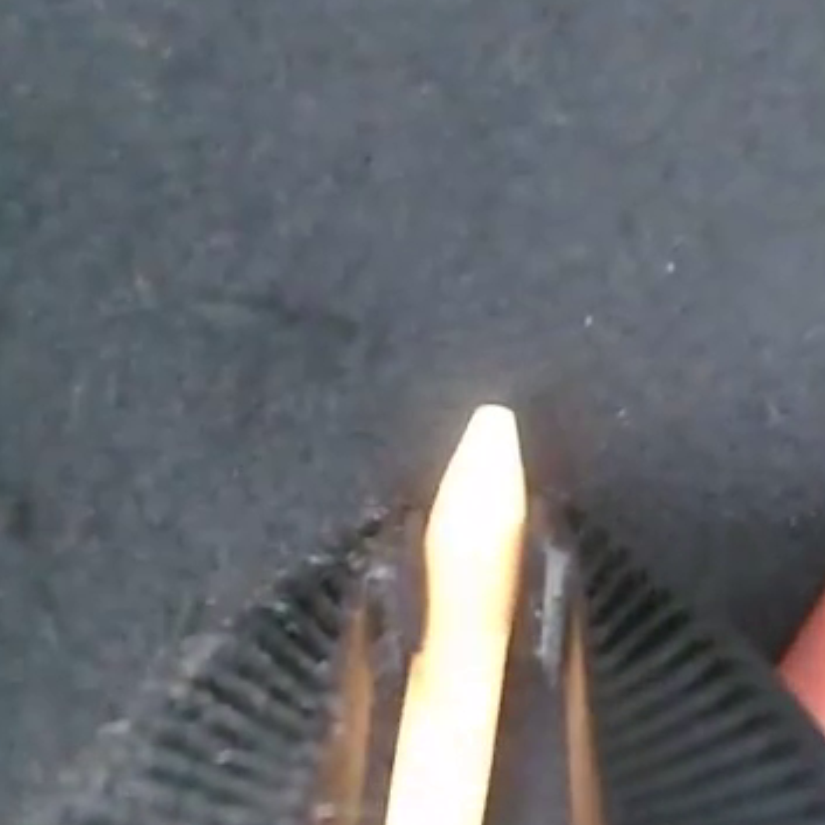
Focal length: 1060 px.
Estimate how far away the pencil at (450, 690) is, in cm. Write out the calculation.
Real span ≈ 1.1 cm
Edge pixels: (407, 685), (500, 697)
Span in pixels = sqrt((500 - 407)^2 + (697 - 685)^2) = 94 px
Depth = focal length * real span / span in pixels = 1060 * 1.1 / 94 = 12.4 cm
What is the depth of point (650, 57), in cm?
10.1
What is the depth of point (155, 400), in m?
0.112
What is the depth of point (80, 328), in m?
0.109
